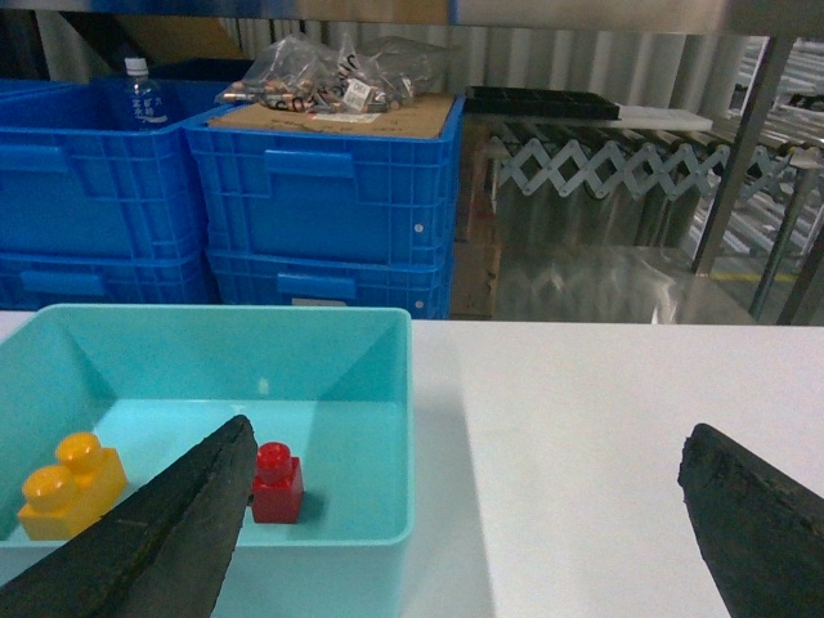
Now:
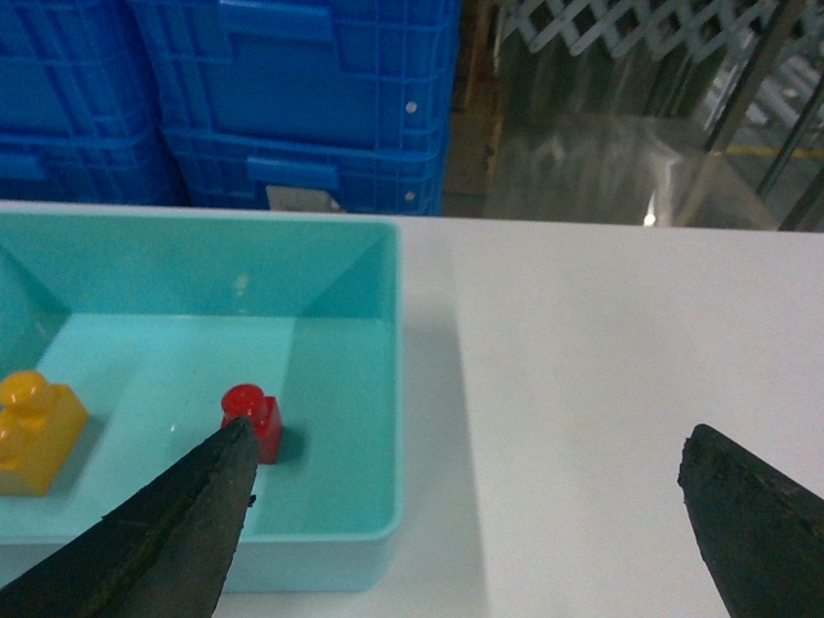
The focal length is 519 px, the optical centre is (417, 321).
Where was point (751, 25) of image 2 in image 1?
[713, 168]
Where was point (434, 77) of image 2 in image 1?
[437, 204]
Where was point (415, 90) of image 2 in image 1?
[421, 214]
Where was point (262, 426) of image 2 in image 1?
[285, 484]
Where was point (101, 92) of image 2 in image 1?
[161, 222]
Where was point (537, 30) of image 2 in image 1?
[528, 177]
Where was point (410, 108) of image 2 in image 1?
[417, 229]
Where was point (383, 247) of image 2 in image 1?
[395, 332]
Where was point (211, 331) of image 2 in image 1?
[240, 413]
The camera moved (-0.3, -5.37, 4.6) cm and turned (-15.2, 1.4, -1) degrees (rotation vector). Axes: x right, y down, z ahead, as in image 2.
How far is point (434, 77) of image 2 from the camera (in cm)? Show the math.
In image 1: (437, 204)
Lens distortion: small
Without the rotation = (437, 204) rotated by (15.2, -1.4, 1) degrees = (429, 47)
Disparity in y = 47 − 77 = -30 px
Pixels from centre = 47 − 321 = -274 px
Depth = (focal length × move down − pixels from centre × move ahead) ÷ disparity = (519 × (-5.37) − (-274) × 4.6) ÷ (-30) = (-2787.03 − (-1260.4)) ÷ (-30) = -1526.63 ÷ (-30) = 50.9 cm
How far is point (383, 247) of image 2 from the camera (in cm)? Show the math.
In image 1: (395, 332)
Lens distortion: small
Without the rotation = (395, 332) rotated by (15.2, -1.4, 1) degrees = (382, 191)
Disparity in y = 191 − 247 = -56 px
Pixels from centre = 191 − 321 = -130 px
Depth = (focal length × move down − pixels from centre × move ahead) ÷ disparity = (519 × (-5.37) − (-130) × 4.6) ÷ (-56) = (-2787.03 − (-598)) ÷ (-56) = -2189.03 ÷ (-56) = 39.1 cm
